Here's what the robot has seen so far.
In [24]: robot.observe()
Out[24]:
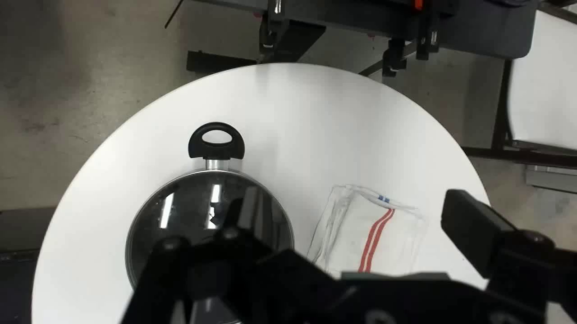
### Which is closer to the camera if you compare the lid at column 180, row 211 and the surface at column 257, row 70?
The lid at column 180, row 211

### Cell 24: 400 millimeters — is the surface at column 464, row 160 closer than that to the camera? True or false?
False

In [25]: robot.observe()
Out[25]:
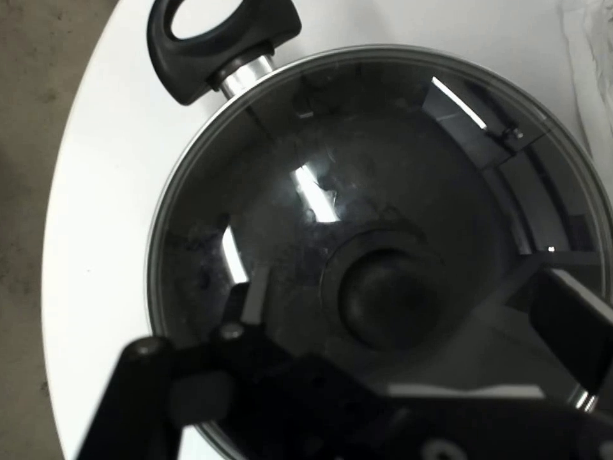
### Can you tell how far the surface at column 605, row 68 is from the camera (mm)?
Around 325 millimeters

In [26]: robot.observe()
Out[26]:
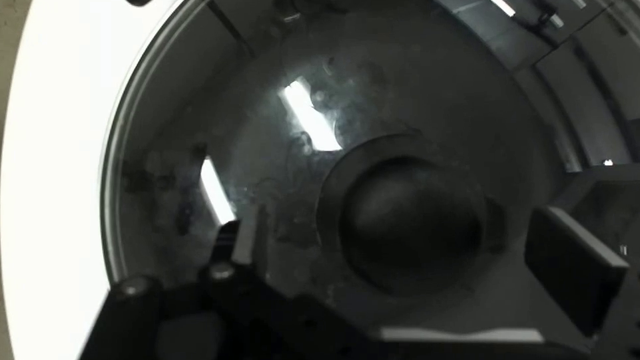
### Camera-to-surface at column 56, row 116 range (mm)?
Around 331 millimeters

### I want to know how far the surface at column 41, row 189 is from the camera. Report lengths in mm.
Around 335 millimeters

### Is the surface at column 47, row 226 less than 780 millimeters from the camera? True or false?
True

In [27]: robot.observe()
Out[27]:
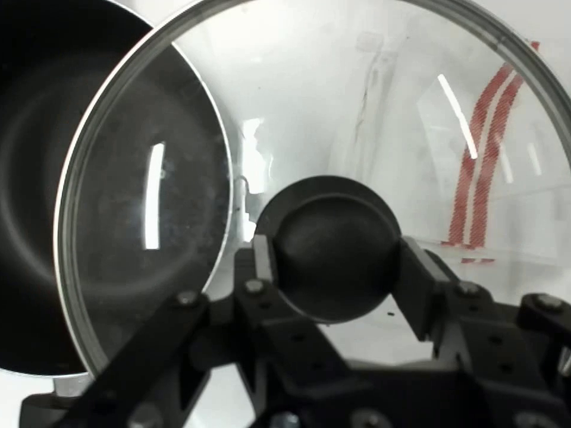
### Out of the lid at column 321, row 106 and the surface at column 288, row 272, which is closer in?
The surface at column 288, row 272

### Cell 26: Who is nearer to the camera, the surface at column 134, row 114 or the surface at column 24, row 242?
The surface at column 134, row 114

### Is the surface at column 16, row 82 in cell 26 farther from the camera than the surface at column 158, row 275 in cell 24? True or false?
True

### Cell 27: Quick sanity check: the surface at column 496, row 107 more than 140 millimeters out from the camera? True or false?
True

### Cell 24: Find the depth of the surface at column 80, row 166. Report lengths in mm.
Around 1279 millimeters

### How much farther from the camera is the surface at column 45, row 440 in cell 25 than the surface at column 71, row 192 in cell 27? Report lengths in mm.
1003 millimeters

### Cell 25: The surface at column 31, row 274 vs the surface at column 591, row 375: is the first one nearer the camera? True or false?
False

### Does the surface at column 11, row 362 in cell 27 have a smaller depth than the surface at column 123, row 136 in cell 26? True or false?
False

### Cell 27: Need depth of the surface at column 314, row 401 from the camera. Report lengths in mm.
Around 79 millimeters

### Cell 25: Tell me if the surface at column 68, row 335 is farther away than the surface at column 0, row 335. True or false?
False

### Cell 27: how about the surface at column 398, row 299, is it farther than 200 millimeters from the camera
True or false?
False

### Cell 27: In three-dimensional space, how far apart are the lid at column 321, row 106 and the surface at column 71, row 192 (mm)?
Around 195 millimeters

